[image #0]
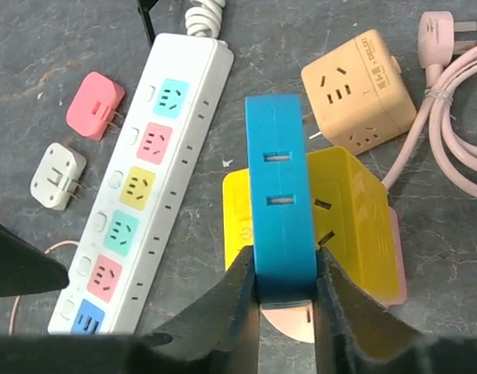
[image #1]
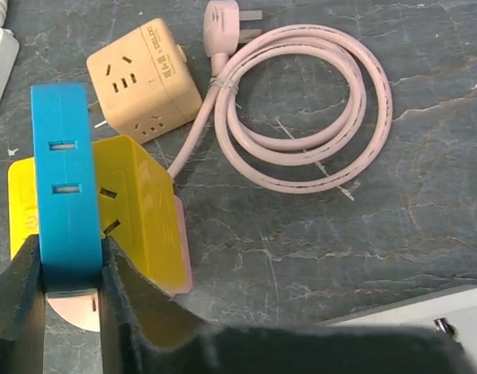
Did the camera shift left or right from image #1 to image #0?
Left

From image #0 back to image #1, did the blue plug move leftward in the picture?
Yes

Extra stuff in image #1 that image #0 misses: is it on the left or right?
Right

